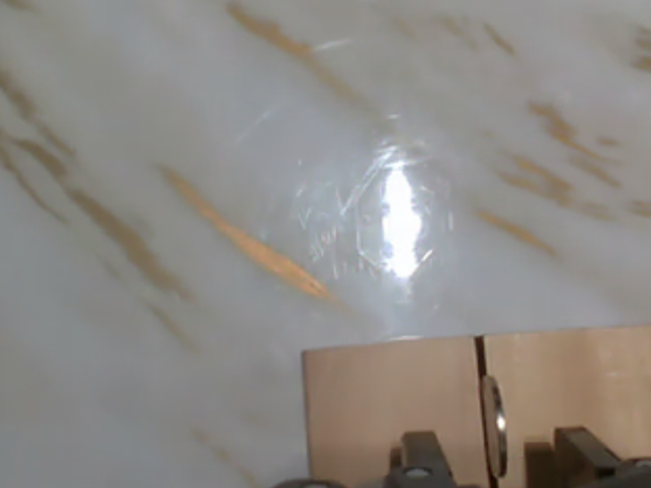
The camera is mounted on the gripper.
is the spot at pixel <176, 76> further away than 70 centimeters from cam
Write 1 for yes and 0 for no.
0
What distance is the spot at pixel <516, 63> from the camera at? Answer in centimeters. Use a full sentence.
From the viewpoint of this photo, the spot at pixel <516, 63> is 30.8 centimeters away.
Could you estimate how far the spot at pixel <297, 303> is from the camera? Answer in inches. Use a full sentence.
The spot at pixel <297, 303> is at a depth of 11.8 inches.
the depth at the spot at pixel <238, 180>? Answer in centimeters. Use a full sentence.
The depth of the spot at pixel <238, 180> is 30.4 centimeters.
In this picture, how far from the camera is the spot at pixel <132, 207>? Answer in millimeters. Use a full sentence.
The spot at pixel <132, 207> sits 304 millimeters from the camera.
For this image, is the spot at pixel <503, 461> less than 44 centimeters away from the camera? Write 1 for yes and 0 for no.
1
